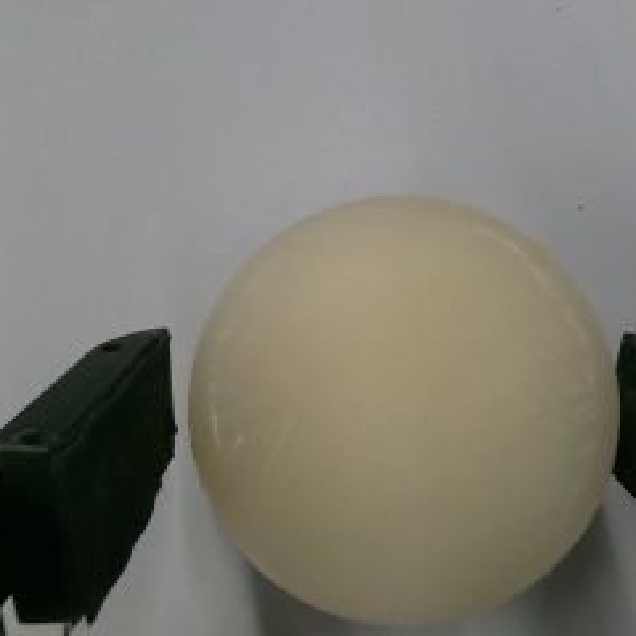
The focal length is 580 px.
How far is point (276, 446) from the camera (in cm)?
8.2
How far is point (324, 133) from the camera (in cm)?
13.5
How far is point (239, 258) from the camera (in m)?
0.13
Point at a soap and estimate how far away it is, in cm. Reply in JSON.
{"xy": [404, 404], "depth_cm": 8.1}
